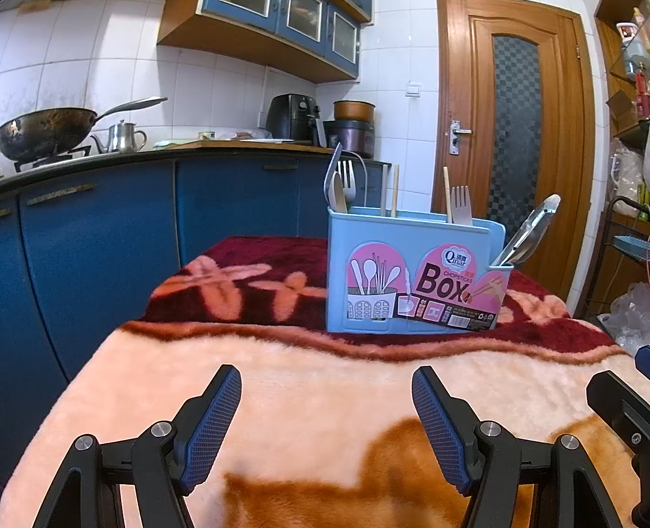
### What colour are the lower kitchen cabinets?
The lower kitchen cabinets are blue.

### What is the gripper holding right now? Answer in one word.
Nothing

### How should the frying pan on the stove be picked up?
Grip it firmly by its long handle and keep it level, taking care in case the pan is hot.

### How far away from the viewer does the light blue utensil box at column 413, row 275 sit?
24.7 cm.

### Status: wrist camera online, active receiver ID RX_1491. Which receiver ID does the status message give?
RX_1491

